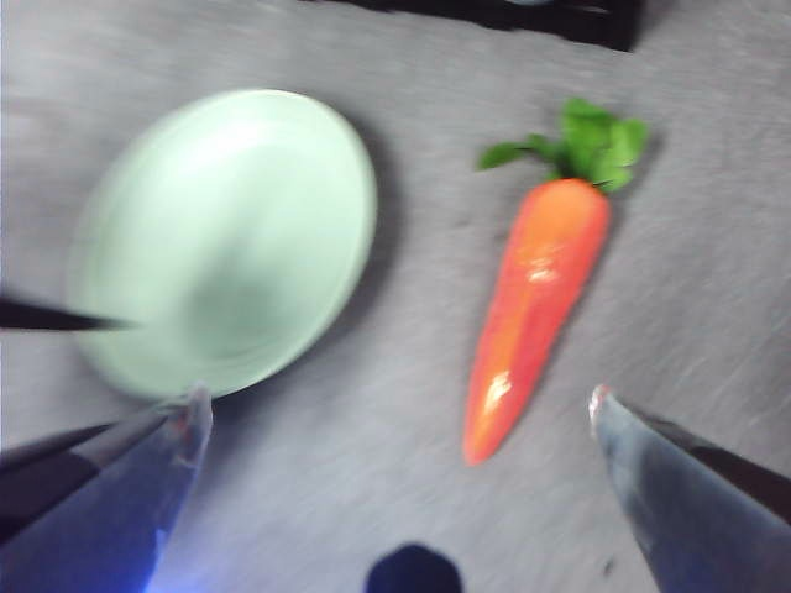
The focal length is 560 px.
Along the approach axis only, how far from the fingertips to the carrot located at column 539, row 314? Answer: 125 mm.
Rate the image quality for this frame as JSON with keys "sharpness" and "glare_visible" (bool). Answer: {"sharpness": "soft", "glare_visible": true}
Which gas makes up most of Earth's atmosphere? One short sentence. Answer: Nitrogen makes up most of Earth's atmosphere, at about 78%.
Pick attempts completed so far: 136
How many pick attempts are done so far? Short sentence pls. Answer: 136 pick attempts have been completed so far.
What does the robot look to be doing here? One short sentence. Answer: It looks like it's lining up an open gripper to pick up the toy carrot, maybe to put it in the bowl or plate.
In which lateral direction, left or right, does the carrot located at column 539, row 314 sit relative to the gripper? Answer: Right.
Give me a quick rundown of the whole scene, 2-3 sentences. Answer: An open gripper is over a grey surface, with its two fingers coming in from the lower left and lower right. A shiny orange-red carrot with a green leafy top lies right of centre, and a pale green round dish sits to the left. Part of a black object shows at the top edge.
